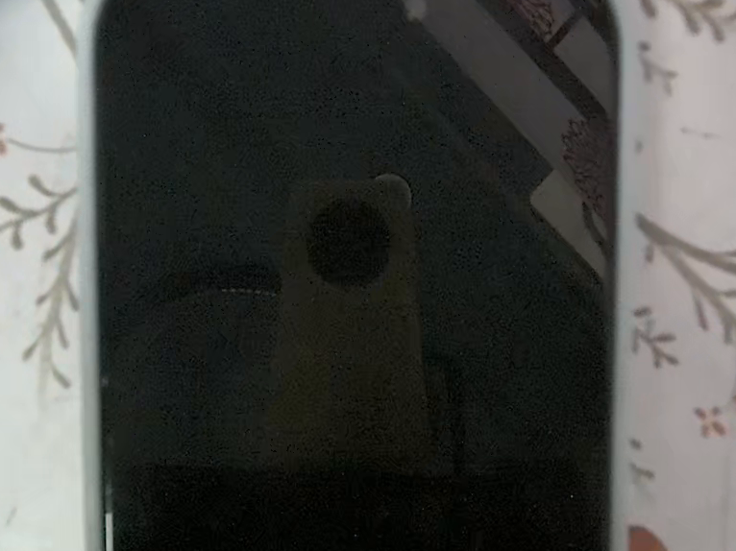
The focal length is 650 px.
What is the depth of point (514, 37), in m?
0.09
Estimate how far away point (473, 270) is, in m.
0.09
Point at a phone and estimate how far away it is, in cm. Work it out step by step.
Pixel: (351, 124)
Edge pixels: (87, 403), (611, 403)
Size in the image = 611 − 87 = 524 px
Real size ≈ 7.7 cm
Depth = focal length × real size / size in the image = 650 × 7.7 / 524 = 9.6 cm
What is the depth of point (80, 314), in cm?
9.7
